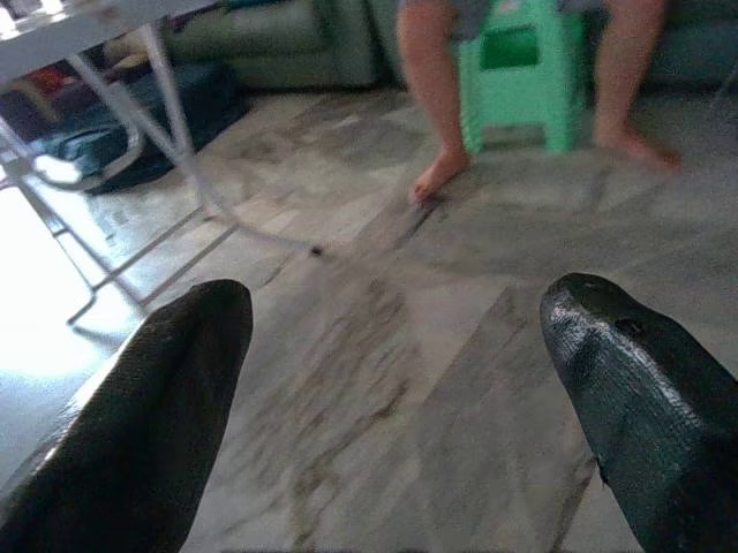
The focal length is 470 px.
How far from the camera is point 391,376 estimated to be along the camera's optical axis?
3.000ft

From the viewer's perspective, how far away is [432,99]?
1.175 meters

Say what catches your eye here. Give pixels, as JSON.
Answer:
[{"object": "green stool", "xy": [520, 69]}]

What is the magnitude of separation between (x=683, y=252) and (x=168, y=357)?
1.099 meters

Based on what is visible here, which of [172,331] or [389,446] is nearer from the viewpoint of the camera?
[172,331]

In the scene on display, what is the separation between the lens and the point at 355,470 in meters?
0.806

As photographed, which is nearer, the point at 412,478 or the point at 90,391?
the point at 90,391

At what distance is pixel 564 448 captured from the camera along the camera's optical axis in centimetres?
74.8

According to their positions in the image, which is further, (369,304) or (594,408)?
(369,304)

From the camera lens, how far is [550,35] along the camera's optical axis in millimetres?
1142

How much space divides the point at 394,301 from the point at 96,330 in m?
0.782

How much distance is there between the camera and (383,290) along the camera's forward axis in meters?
1.078

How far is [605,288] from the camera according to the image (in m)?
0.088

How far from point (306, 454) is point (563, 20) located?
1.155 meters

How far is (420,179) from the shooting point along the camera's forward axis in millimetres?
1272

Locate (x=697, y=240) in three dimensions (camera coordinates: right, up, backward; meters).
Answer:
(0.674, 0.079, -0.955)

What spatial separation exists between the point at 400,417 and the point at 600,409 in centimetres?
81.2

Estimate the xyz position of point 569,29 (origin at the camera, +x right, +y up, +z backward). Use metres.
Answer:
(0.495, 0.627, -1.157)
